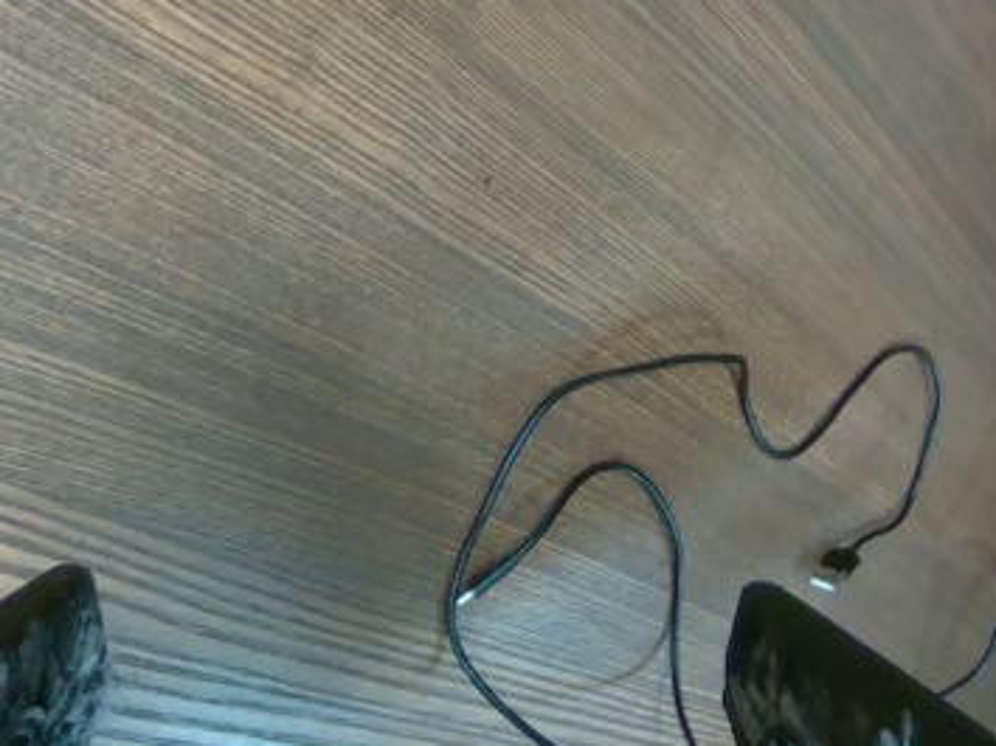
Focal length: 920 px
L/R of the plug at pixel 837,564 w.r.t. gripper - right
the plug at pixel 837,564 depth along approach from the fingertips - 29 centimeters
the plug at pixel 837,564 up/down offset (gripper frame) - down 25 centimeters
